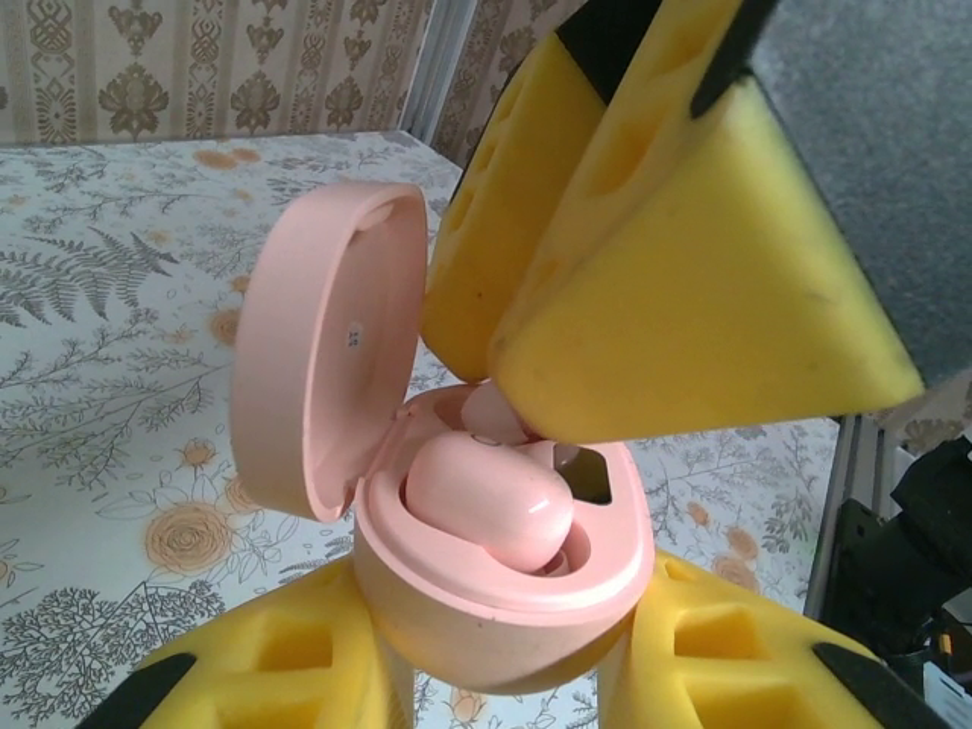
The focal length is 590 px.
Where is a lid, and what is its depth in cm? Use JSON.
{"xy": [309, 348], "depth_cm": 5.7}
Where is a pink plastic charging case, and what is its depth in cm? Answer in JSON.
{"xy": [483, 644], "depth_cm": 6.3}
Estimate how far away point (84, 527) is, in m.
0.283
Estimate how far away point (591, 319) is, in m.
0.060
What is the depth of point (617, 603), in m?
0.065
